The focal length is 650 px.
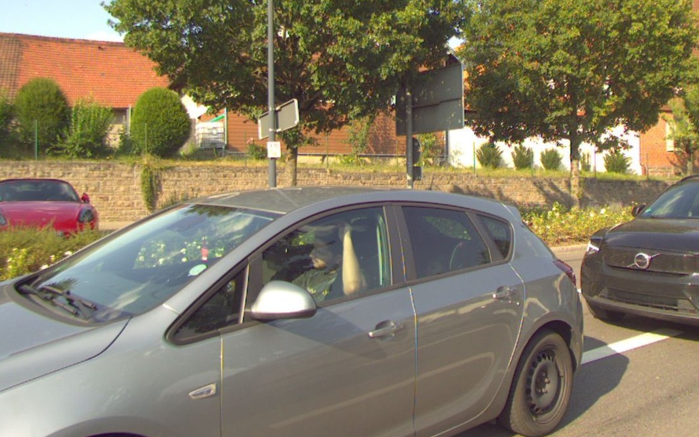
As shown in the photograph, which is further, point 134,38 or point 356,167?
point 356,167

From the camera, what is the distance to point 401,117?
13169mm

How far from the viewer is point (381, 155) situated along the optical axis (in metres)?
28.5

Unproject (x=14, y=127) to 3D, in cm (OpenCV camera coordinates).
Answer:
(-1098, -289, 2127)

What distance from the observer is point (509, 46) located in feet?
60.2

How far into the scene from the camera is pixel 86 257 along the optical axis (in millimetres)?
3457

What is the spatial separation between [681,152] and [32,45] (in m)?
39.1

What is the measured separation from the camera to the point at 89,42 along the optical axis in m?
42.5

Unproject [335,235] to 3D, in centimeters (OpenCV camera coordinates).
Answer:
(-7, 8, 334)

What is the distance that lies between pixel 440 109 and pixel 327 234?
11800 mm

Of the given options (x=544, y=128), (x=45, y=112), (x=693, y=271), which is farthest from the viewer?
(x=45, y=112)

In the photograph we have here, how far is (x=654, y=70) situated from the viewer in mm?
18881

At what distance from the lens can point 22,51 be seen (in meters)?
39.4

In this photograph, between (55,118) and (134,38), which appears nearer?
(134,38)

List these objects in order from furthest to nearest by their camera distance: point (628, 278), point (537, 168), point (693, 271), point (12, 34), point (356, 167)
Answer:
point (12, 34)
point (537, 168)
point (356, 167)
point (628, 278)
point (693, 271)

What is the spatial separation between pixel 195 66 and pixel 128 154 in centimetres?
1035

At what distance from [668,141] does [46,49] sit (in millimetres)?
37278

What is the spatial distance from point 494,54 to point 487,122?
2275mm

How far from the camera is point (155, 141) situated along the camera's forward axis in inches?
883

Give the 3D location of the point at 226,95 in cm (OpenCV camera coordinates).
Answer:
(-268, -258, 1398)

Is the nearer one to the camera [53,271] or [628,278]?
[53,271]

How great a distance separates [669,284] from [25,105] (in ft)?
67.5

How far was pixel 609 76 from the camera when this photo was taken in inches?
720
